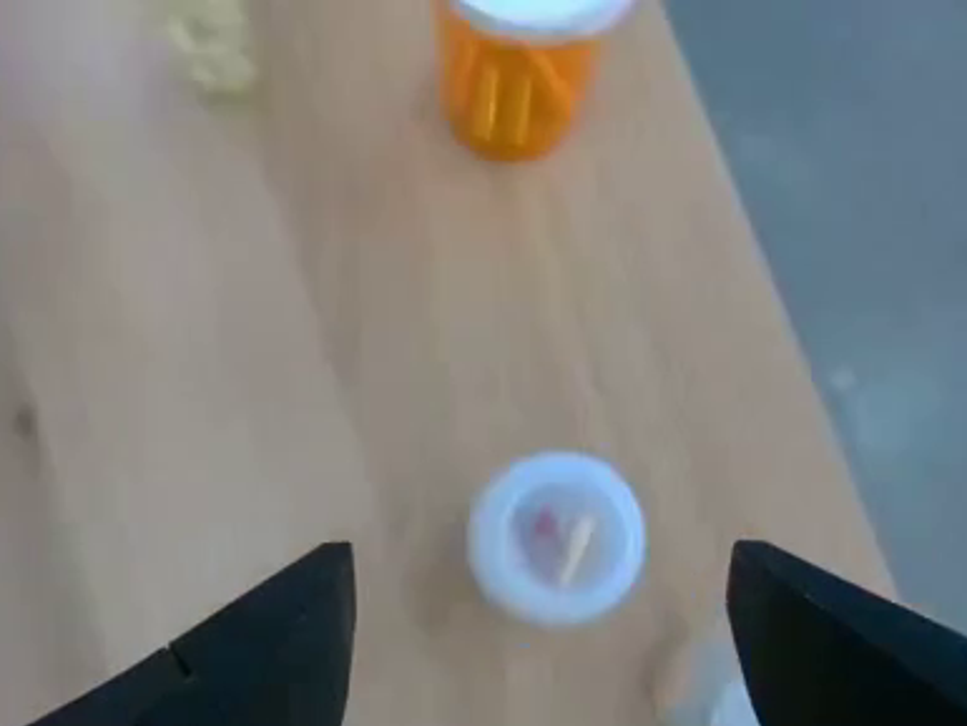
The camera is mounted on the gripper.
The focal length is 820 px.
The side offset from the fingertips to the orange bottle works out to 4 mm left.
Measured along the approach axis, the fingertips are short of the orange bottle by 82 mm.
